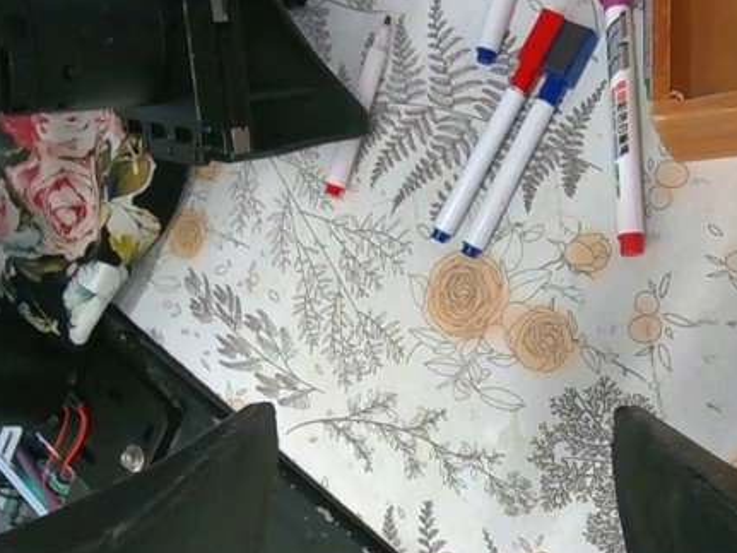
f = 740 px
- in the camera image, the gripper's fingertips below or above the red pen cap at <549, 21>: below
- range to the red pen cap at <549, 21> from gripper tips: 21.7 cm
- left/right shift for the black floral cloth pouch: left by 23.8 cm
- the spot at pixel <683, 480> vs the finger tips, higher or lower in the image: lower
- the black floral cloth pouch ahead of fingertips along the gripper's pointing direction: 24.0 cm
